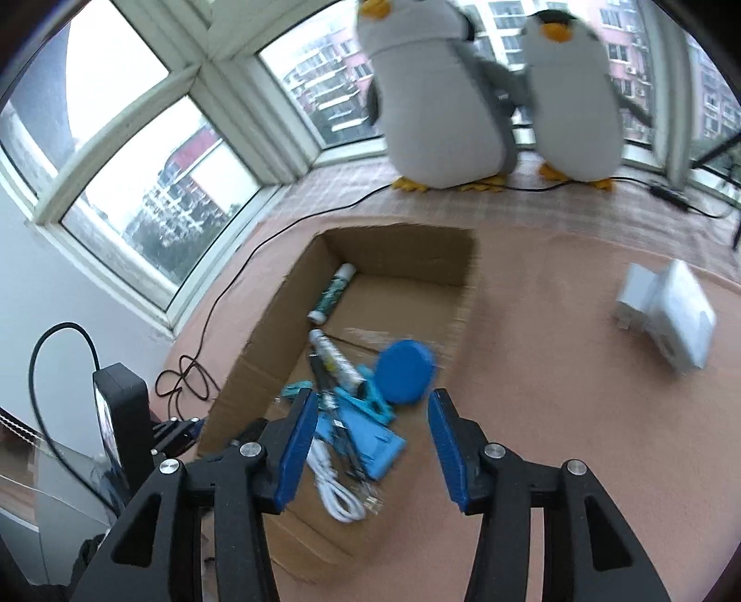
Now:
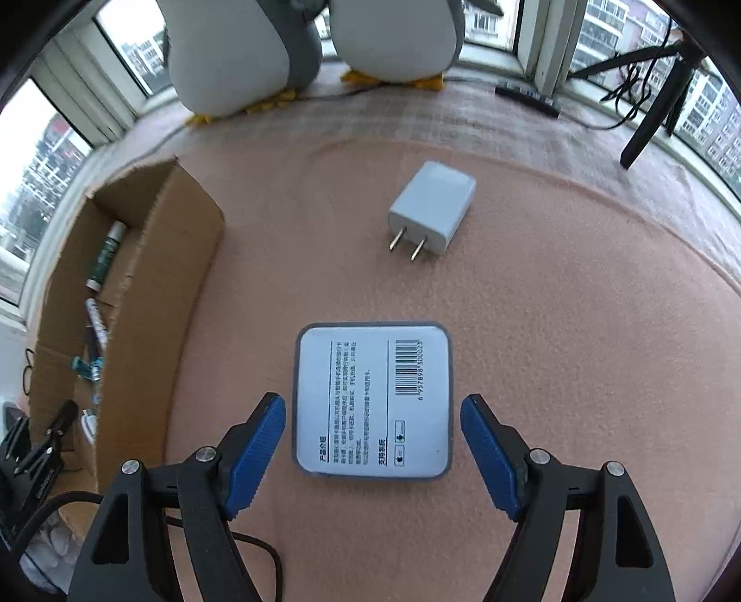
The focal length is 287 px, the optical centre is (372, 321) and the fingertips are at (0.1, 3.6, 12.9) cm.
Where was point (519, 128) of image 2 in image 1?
[670, 226]
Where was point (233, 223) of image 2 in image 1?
[492, 291]
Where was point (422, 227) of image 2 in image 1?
[649, 320]
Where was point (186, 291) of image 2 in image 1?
[470, 342]
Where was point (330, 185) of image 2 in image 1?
[567, 273]
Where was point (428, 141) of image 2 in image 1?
[622, 243]
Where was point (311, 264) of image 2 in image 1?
[566, 333]
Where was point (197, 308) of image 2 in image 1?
[470, 359]
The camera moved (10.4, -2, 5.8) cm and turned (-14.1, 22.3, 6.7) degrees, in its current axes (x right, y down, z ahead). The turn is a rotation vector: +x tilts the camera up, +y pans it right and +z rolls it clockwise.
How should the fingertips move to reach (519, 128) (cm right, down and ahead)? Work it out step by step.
Match in image 1: (670, 226)
Lens distortion: too large to triangulate
Depth by eye: about 18.4 cm
Right of the camera: about 12.9 cm
Down from the camera: about -16.9 cm
Offset = (right, down, depth) - fingertips = (12.9, -16.9, 18.4) - (0.1, 3.6, 12.9) = (12.8, -20.5, 5.5) cm
Between the fingers? no
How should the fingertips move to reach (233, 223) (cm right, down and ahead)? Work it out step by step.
Match in image 1: (492, 291)
Lens distortion: too large to triangulate
Depth by eye: about 18.0 cm
Right of the camera: about -9.9 cm
Down from the camera: about -7.0 cm
Offset = (right, down, depth) - fingertips = (-9.9, -7.0, 18.0) - (0.1, 3.6, 12.9) = (-10.0, -10.6, 5.1) cm
Between the fingers? no
